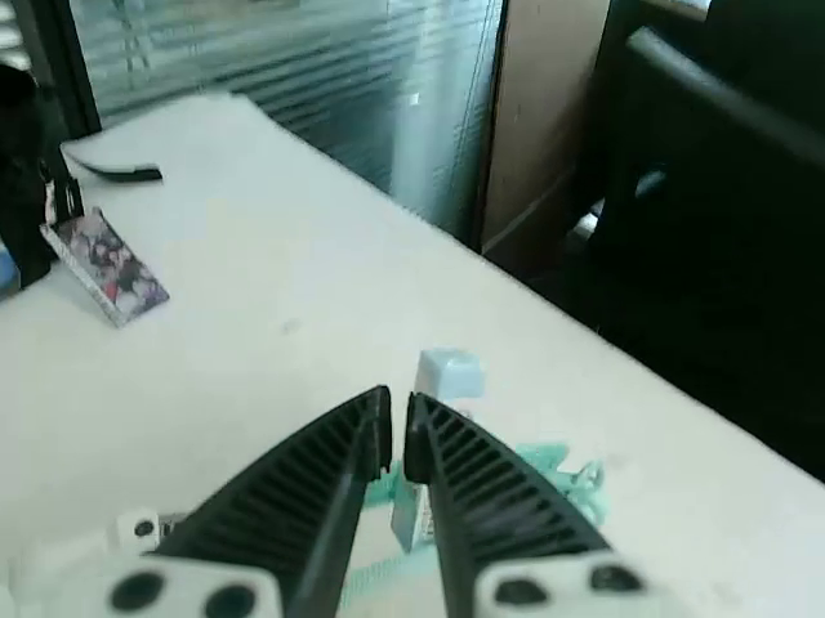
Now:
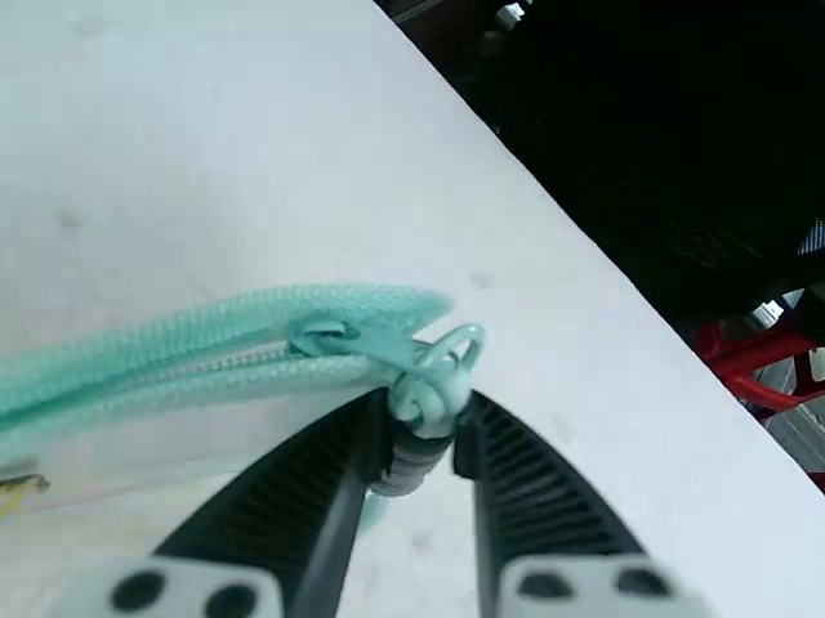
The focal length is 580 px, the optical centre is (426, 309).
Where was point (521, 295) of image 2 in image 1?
[654, 465]
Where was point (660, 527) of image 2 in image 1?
out of view
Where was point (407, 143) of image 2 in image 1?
[524, 355]
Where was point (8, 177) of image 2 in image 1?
[251, 442]
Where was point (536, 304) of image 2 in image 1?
[671, 471]
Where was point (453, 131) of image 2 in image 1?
[558, 337]
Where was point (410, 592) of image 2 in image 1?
out of view
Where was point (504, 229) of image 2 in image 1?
[623, 409]
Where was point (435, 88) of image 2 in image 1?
[536, 307]
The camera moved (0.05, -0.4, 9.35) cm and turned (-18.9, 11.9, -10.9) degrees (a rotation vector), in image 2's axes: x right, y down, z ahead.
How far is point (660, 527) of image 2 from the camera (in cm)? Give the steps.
In image 1: out of view, so can't triangulate
Depth ≈ 39.4 cm
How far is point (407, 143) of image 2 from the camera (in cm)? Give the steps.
In image 1: (524, 355)
Lens distortion: small
Without the rotation = (524, 355) rotated by (18.9, -11.9, 10.9) degrees = (411, 168)
Disparity in y = 168 - 143 = 25 px
Pixels from centre = 168 - 309 = -141 px
Depth = (focal length × move down - pixels from centre × move ahead) / disparity = (580 × (-0.4) - (-141) × 9.35) / 25 = (-232 - (-1318.35)) / 25 = 1086.35 / 25 = 43.5 cm
